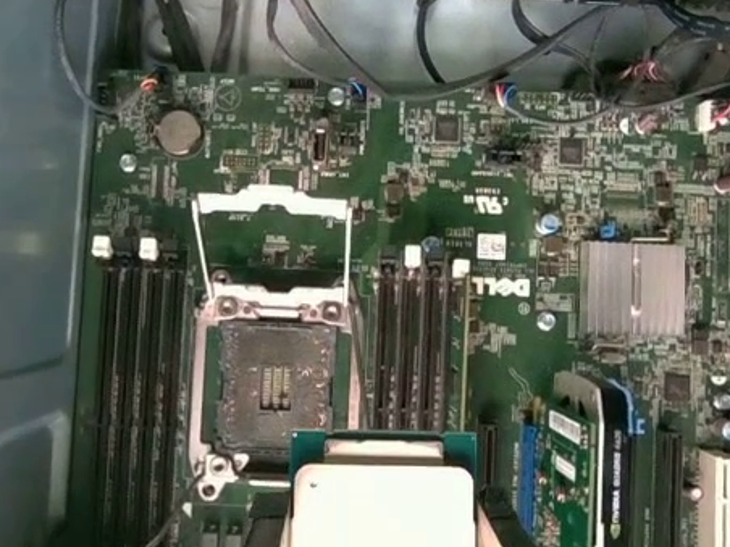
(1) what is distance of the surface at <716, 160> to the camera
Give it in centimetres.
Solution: About 30.0cm.
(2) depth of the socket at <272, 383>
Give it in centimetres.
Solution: Somewhere near 28.6cm.
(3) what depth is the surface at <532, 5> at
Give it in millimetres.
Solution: It's roughly 315mm from the lens.
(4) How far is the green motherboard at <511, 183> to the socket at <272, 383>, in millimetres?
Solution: About 142mm, straight-line.
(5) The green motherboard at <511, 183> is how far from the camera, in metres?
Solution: Approximately 0.297m.
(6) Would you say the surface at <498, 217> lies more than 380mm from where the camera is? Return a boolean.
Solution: False
